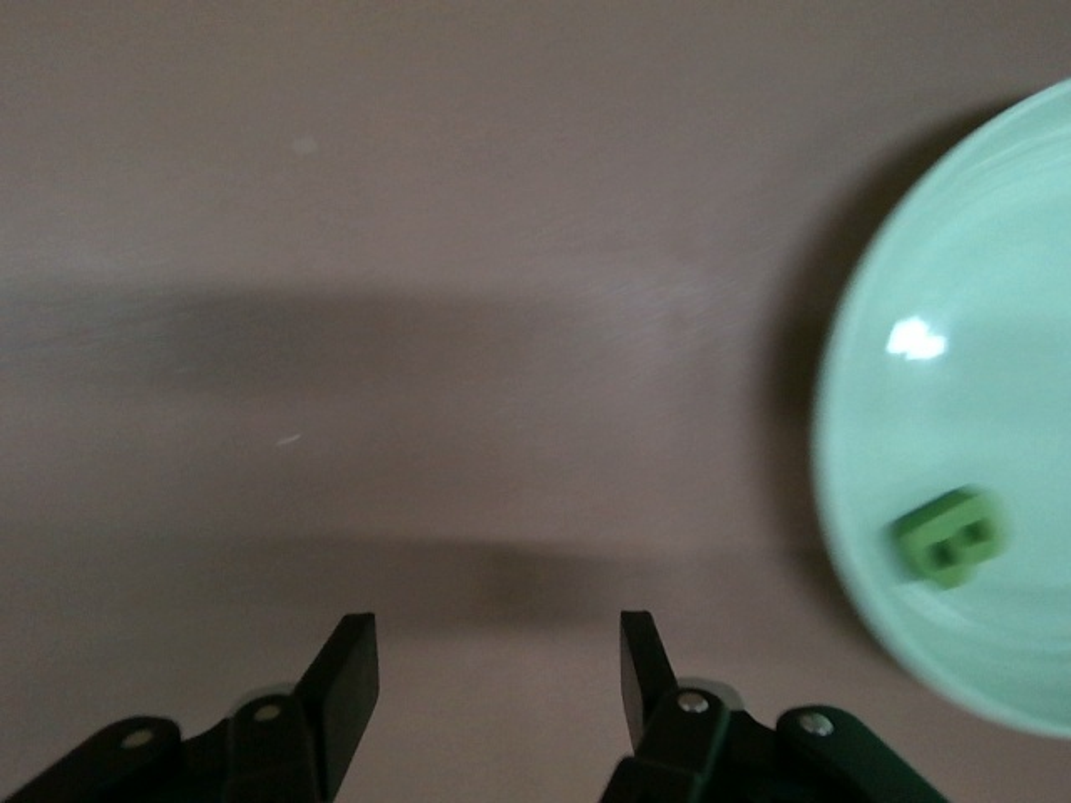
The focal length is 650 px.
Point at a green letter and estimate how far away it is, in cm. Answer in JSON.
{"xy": [948, 537], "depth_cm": 20.0}
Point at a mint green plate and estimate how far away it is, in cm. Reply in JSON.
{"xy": [954, 385], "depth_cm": 20.0}
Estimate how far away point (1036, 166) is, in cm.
18.6
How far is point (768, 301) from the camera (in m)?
0.20
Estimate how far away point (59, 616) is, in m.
0.20
